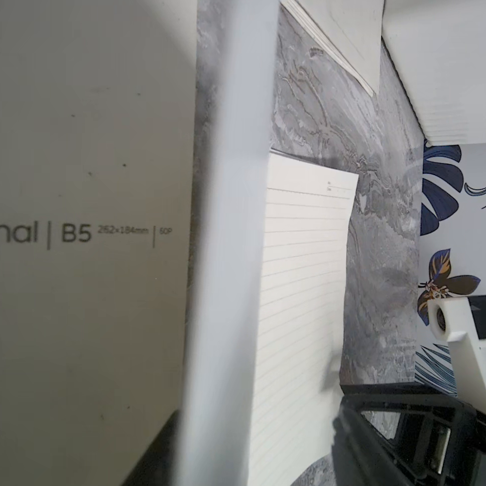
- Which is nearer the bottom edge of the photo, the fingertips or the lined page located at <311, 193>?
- the fingertips
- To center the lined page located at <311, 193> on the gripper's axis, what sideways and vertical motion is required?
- 1.3 in right, then 0.3 in up
